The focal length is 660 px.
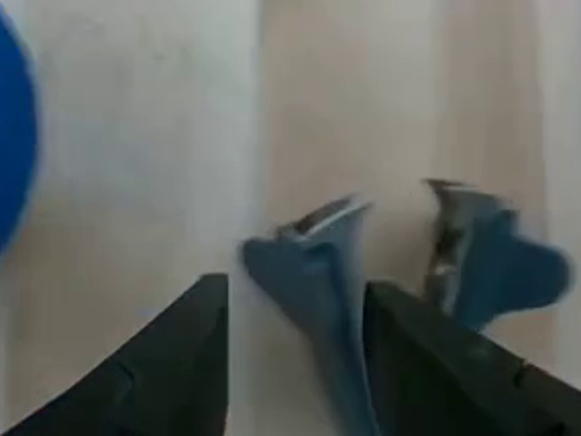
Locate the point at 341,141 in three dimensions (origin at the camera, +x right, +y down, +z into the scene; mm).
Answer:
(11, -17, 148)

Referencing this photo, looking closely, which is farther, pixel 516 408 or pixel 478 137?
pixel 478 137

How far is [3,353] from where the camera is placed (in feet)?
0.390

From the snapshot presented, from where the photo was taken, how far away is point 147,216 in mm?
131

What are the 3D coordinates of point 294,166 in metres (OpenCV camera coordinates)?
(0.001, -0.011, 0.143)

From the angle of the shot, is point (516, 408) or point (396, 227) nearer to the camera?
point (516, 408)

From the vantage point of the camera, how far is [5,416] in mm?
118

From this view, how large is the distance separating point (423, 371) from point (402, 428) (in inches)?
0.51

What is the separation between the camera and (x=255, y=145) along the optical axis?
14.0 centimetres

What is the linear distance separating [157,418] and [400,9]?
0.121m

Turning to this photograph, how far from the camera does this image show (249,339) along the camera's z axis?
0.451 feet

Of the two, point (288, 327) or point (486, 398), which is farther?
point (288, 327)

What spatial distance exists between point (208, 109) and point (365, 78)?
0.038m

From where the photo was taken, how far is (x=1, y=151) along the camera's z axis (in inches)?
3.98

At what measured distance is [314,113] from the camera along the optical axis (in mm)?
146

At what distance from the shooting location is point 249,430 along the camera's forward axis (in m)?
0.136

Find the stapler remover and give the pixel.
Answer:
[502, 271]

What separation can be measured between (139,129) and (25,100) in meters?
0.031
